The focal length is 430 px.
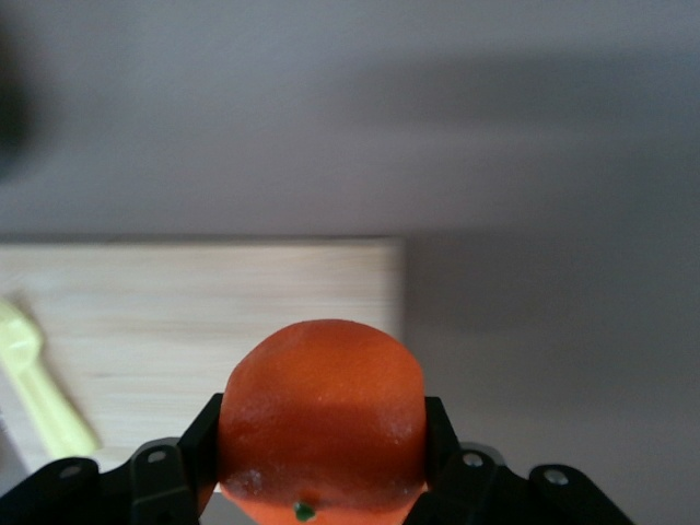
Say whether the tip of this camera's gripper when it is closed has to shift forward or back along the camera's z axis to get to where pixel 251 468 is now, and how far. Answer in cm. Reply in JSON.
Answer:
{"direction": "back", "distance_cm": 4.7}

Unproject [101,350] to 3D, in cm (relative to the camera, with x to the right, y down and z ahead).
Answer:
(-18.3, 6.1, 30.6)

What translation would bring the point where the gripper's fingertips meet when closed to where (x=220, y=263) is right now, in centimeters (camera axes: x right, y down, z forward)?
(-7.3, -6.5, 10.1)

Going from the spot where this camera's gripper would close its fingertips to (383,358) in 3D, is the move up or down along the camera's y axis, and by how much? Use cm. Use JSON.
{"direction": "up", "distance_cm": 3.4}

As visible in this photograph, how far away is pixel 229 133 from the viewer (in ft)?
0.795

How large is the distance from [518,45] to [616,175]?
91mm

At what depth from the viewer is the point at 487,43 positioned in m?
0.213

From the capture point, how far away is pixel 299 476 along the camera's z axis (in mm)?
114

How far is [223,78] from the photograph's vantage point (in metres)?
0.230

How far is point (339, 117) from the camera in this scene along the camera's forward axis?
23.4 centimetres

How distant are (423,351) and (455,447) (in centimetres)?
17.9

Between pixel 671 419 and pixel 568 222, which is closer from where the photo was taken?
pixel 568 222

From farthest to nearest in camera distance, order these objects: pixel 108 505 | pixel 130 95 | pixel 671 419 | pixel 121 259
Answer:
pixel 671 419 → pixel 121 259 → pixel 130 95 → pixel 108 505

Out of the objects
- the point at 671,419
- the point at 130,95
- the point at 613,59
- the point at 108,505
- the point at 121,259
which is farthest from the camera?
the point at 671,419

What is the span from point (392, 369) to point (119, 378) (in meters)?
0.271

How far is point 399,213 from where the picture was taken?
255mm

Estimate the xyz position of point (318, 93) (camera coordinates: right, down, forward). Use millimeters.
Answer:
(-19, -94, 229)

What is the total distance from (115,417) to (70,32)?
0.273m

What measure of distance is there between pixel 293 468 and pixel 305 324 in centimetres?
4.7

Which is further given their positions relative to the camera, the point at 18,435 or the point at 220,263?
the point at 18,435

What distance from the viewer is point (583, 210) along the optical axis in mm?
246

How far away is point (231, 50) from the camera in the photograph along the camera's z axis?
0.223 meters

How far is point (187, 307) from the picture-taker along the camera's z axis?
283 millimetres

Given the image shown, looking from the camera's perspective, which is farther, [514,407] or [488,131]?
[514,407]

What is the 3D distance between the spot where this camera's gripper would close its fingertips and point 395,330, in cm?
12.4

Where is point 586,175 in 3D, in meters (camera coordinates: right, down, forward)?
(0.132, -0.052, 0.237)

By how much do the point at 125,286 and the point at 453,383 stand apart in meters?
0.237
